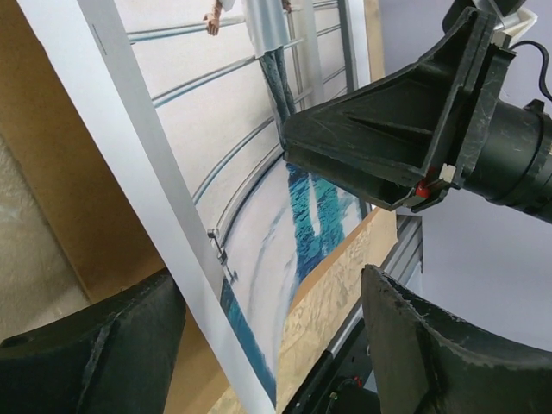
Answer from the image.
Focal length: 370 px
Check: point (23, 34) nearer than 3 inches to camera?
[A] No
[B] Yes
[A] No
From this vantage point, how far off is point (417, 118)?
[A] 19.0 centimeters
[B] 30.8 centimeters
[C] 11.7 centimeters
[A] 19.0 centimeters
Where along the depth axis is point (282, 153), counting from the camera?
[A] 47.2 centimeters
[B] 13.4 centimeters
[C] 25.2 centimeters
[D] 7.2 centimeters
[C] 25.2 centimeters
